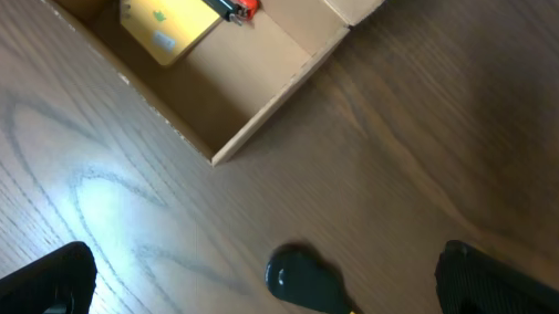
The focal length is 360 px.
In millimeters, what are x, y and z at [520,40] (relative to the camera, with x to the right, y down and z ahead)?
(237, -115, 358)

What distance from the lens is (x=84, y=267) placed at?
9.3cm

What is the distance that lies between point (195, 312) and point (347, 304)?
140mm

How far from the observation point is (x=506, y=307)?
0.228ft

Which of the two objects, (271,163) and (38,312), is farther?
(271,163)

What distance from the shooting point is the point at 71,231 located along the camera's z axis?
32.7 centimetres

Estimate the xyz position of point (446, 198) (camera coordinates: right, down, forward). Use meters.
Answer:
(0.159, 0.039, 0.353)

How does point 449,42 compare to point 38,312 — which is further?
point 449,42

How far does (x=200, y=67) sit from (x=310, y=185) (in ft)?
0.495

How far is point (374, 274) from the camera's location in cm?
34.8

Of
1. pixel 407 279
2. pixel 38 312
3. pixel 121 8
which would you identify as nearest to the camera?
pixel 38 312

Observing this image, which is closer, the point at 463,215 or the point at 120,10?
the point at 120,10

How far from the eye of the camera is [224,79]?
1.091 feet

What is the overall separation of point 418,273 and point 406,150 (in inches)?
4.59

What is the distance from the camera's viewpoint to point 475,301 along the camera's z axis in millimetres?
79

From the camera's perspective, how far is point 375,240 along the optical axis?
1.142 feet

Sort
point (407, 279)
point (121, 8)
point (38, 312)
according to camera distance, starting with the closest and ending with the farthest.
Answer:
point (38, 312), point (121, 8), point (407, 279)

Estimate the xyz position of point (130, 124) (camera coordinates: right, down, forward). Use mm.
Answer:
(-141, -31, 330)

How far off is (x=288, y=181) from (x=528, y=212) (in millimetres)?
234

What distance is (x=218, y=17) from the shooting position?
321 mm

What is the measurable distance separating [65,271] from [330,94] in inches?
11.48

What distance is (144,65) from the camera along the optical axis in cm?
32.6

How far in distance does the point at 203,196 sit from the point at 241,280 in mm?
86
